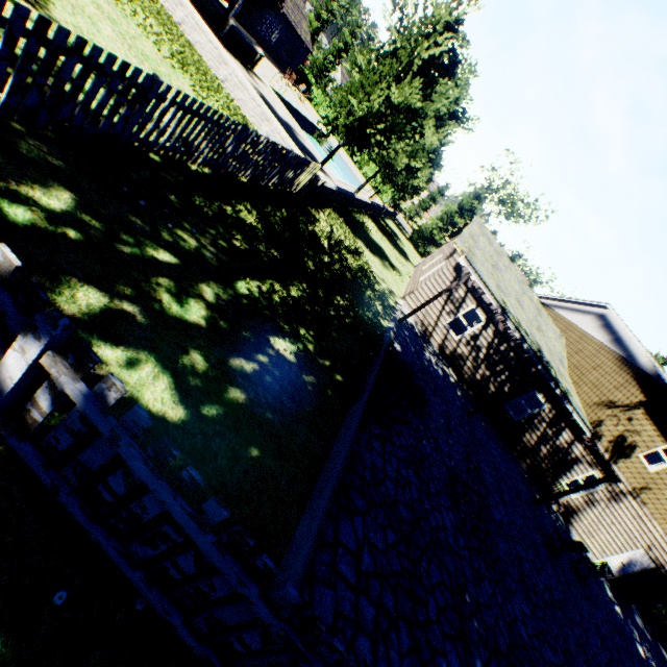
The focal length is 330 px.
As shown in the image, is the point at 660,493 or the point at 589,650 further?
the point at 660,493

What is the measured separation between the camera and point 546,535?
12.7 metres

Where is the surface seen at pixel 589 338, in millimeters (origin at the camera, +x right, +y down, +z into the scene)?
(16554, 303, 21578)

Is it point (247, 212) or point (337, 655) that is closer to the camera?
point (337, 655)

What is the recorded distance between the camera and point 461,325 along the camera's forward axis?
3033 cm

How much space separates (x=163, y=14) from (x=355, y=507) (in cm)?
1639

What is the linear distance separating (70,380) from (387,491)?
5235 mm

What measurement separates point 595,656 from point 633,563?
1111cm

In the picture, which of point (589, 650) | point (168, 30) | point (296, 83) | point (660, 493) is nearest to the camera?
point (589, 650)

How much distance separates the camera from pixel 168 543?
213 centimetres

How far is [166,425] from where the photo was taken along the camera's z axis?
3338mm

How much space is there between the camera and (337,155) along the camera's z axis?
35.4 metres

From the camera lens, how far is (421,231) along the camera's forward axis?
4053 cm

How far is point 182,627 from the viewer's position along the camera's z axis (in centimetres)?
230

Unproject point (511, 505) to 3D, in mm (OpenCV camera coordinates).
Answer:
(5965, 5790, 11195)

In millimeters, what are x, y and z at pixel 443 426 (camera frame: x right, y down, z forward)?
(3395, 2880, 10297)

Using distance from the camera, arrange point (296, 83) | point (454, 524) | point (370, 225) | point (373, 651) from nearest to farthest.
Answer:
point (373, 651)
point (454, 524)
point (370, 225)
point (296, 83)

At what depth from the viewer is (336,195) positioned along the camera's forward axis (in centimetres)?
1556

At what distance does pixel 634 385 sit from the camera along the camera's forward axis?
16.0 metres

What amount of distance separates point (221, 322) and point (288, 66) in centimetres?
4410

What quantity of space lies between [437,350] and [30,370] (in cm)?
1586

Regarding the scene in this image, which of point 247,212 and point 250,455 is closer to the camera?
point 250,455

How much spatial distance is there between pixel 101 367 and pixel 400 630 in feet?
15.5
